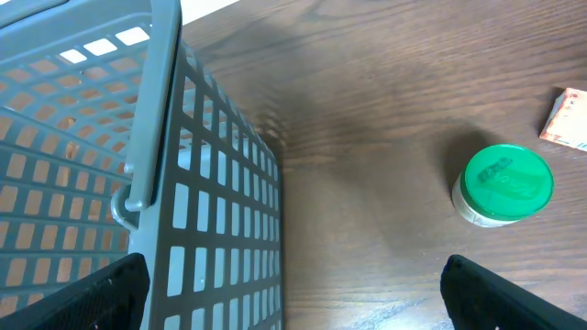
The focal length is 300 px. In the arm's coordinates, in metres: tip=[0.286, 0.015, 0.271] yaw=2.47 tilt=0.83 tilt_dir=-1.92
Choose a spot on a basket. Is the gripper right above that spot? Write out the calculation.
Basket: pixel (139, 172)
Where the gripper would land: (371, 266)
Offset right in the picture ≈ -0.072 m
Offset up in the picture ≈ 0.039 m
Picture right, in the arm's axes = (cos(yaw), sin(yaw)) = (cos(2.47), sin(2.47)) = (-0.783, 0.622)
Picture up, in the arm's axes = (-sin(yaw), cos(yaw)) = (-0.622, -0.783)
Move = offset right · picture right + offset up · picture up = -0.072 · (-0.783, 0.622) + 0.039 · (-0.622, -0.783) = (0.032, -0.075) m
Goal = tip + move = (0.286, 0.015) + (0.032, -0.075) = (0.318, -0.060) m
Length of the move = √(0.032² + (-0.075)²) = 0.082 m
Lined up (within 0.02 m)? 0.082 ≥ 0.02, so no
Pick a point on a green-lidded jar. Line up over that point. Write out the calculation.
Green-lidded jar: pixel (504, 186)
Where the gripper would land: (371, 266)
Offset right in the picture ≈ 0.124 m
Offset up in the picture ≈ 0.066 m
Picture right, in the arm's axes = (cos(yaw), sin(yaw)) = (cos(2.47), sin(2.47)) = (-0.783, 0.622)
Picture up, in the arm's axes = (-sin(yaw), cos(yaw)) = (-0.622, -0.783)
Move = offset right · picture right + offset up · picture up = 0.124 · (-0.783, 0.622) + 0.066 · (-0.622, -0.783) = (-0.138, 0.025) m
Goal = tip + move = (0.286, 0.015) + (-0.138, 0.025) = (0.148, 0.040) m
Length of the move = √((-0.138)² + 0.025²) = 0.140 m
Lined up to begin with (within 0.02 m)? 0.140 ≥ 0.02, so no
